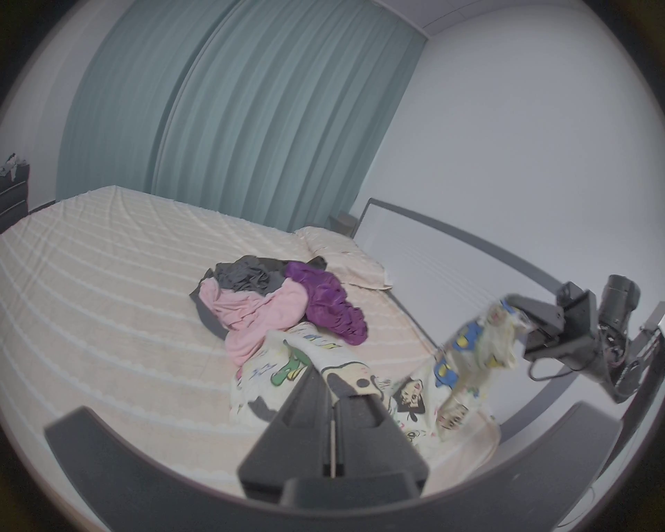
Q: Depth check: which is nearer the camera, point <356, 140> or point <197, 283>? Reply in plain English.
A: Point <197, 283> is nearer.
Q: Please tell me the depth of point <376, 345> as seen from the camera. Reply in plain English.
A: 55.1 centimetres or so.
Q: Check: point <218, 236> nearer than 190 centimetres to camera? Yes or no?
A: yes
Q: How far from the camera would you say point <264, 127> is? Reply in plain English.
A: The camera is 112.2 centimetres from point <264, 127>.
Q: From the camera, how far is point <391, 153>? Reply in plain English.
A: About 126.3 centimetres.
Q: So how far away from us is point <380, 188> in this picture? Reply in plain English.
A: Around 131.1 centimetres.
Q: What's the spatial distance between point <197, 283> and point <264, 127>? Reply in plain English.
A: roughly 130.9 centimetres
